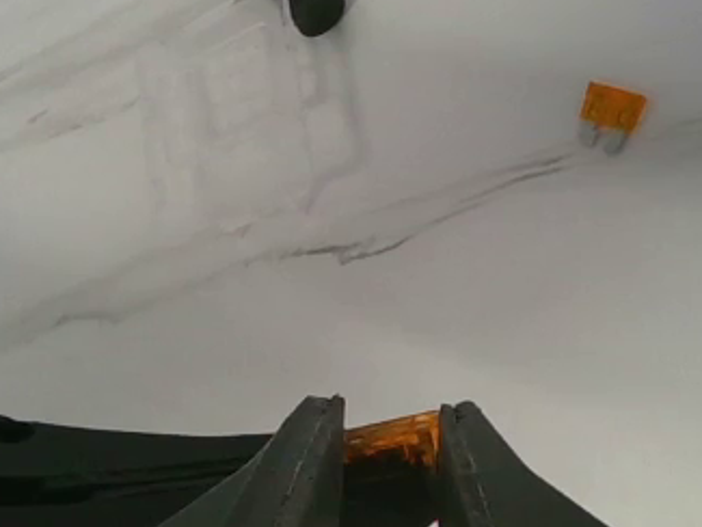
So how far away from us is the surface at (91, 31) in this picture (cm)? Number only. 42.9
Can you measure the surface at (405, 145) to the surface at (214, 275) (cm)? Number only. 10.6
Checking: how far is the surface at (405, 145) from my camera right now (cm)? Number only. 30.9
